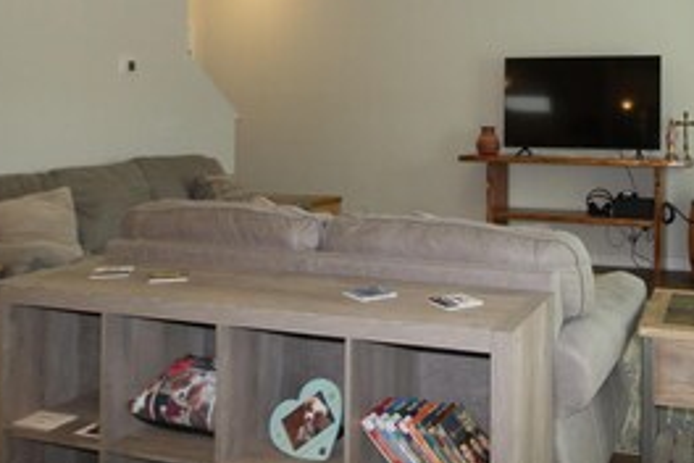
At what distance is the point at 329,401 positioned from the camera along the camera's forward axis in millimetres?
1945

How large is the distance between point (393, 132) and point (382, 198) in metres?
0.62

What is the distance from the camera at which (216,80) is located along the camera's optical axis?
743 cm

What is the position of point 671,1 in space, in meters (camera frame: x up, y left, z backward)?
(1.84, -2.61, -5.29)

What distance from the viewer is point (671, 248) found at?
5.63 meters

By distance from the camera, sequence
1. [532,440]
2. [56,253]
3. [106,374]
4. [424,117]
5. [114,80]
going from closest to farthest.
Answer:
[532,440] < [106,374] < [56,253] < [114,80] < [424,117]

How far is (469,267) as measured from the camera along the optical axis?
199 cm

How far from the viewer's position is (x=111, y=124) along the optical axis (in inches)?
200

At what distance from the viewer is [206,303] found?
1.88 meters

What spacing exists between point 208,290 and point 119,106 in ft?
11.5

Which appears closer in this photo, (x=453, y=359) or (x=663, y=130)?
(x=453, y=359)

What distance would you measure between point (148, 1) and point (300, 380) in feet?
12.7

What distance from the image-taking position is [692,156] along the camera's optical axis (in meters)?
5.39

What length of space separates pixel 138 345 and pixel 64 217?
7.11 feet

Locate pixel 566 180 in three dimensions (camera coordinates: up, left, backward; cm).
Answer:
(44, -187, -592)

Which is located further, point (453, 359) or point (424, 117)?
point (424, 117)

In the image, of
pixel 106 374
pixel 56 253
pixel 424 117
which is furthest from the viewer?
pixel 424 117

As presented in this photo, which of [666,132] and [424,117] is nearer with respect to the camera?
[666,132]

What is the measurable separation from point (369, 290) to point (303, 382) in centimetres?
45

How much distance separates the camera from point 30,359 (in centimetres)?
226

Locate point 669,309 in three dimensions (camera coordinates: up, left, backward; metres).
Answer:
(-0.25, -1.07, -2.31)

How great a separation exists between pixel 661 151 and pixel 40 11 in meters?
4.48

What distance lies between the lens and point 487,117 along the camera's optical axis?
6.20 meters
